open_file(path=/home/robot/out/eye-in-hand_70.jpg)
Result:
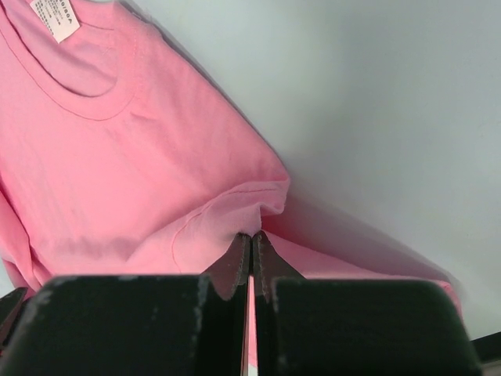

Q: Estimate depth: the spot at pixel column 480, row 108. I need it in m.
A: 0.109
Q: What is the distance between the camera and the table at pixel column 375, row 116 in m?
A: 0.127
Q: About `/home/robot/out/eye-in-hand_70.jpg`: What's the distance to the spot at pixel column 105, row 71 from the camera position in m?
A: 0.195
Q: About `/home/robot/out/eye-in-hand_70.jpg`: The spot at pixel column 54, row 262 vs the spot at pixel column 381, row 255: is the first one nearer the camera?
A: No.
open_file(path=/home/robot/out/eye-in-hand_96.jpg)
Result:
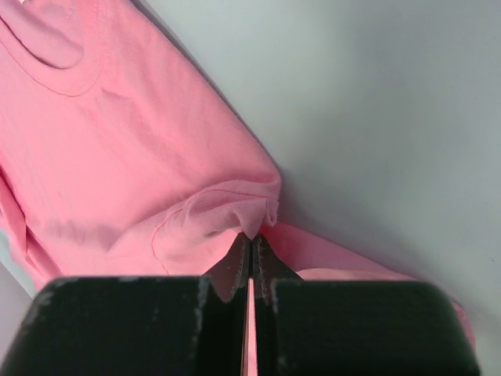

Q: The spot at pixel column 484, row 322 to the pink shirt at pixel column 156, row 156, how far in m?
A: 0.185
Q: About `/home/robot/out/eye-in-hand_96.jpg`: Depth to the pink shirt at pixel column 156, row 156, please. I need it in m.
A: 0.189
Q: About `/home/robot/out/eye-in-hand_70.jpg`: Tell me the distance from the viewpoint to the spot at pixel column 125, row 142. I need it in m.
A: 0.211
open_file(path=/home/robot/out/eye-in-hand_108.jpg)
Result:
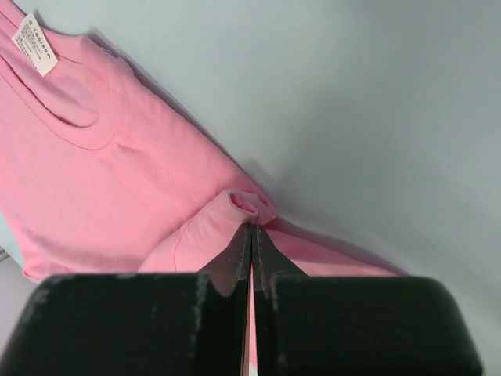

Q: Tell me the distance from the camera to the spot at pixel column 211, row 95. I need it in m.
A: 0.149
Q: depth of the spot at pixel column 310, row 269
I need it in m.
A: 0.157
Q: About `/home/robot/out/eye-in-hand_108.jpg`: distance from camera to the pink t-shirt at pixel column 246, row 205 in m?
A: 0.155
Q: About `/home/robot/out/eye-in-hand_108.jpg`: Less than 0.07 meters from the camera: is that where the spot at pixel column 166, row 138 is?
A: No.
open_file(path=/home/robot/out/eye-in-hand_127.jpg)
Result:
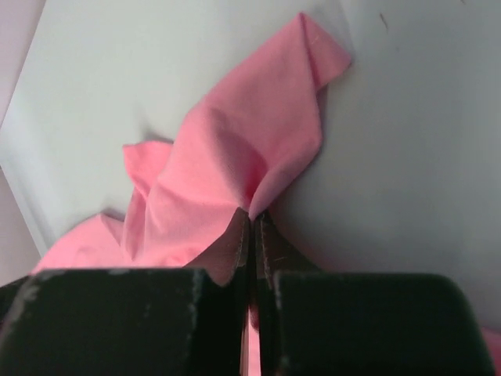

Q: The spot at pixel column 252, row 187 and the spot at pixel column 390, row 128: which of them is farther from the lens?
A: spot at pixel column 252, row 187
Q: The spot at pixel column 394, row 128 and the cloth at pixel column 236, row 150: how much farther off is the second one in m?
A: 0.032
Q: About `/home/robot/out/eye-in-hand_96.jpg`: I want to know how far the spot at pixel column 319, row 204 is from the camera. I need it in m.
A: 0.145
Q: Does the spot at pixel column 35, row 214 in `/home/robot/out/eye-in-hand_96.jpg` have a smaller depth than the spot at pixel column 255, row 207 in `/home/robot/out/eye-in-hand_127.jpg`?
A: No.
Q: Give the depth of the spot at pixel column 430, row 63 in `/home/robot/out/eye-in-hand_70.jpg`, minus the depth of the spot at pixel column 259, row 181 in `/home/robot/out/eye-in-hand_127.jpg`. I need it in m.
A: -0.028
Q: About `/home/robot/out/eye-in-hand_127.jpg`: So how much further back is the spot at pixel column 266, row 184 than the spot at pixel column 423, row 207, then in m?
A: 0.024
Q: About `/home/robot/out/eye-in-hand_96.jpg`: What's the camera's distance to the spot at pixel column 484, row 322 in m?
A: 0.126
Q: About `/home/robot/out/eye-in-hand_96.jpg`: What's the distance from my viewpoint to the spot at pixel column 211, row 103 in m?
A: 0.150
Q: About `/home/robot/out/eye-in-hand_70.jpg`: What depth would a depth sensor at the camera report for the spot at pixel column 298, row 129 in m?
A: 0.148
